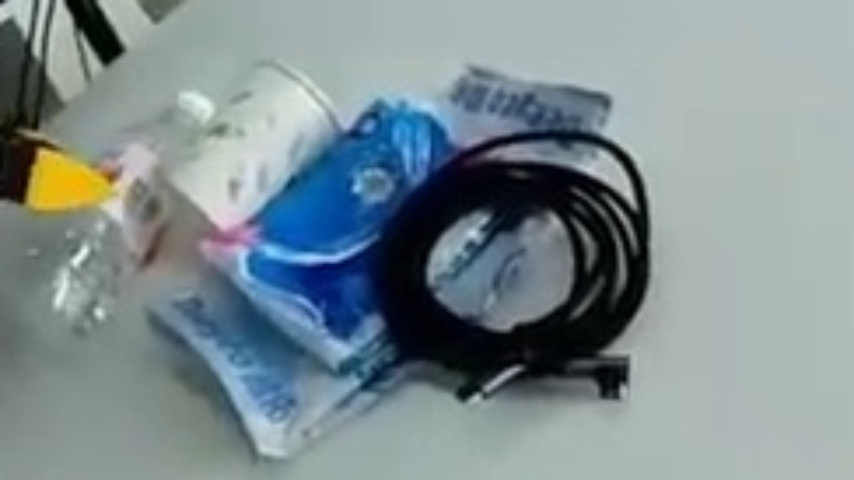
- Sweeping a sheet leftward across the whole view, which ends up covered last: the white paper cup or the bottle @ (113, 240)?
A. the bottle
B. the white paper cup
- A
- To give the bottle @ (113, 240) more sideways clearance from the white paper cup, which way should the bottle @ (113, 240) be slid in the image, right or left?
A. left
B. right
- A
